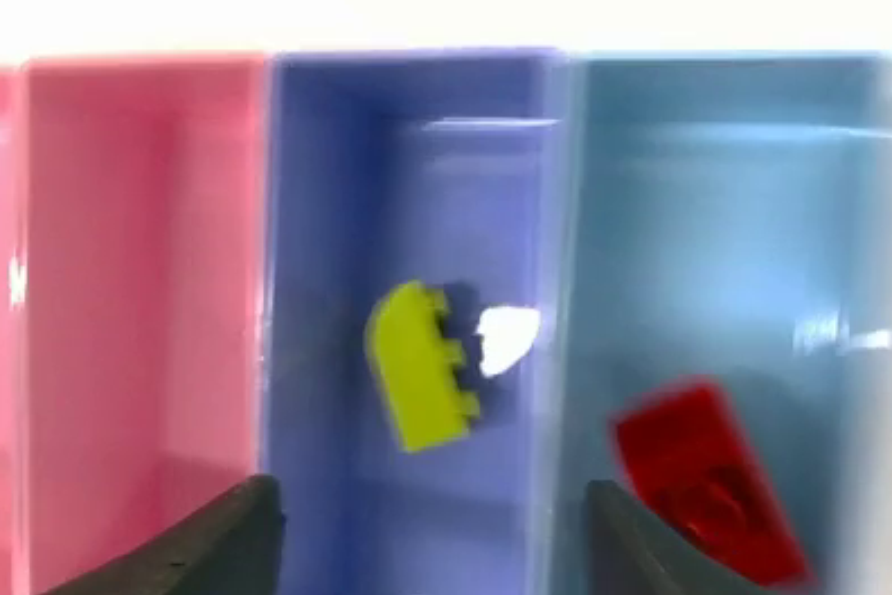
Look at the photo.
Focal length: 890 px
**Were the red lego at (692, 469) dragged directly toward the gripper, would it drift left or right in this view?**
Left

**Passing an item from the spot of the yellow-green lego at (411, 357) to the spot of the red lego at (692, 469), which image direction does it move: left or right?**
Right

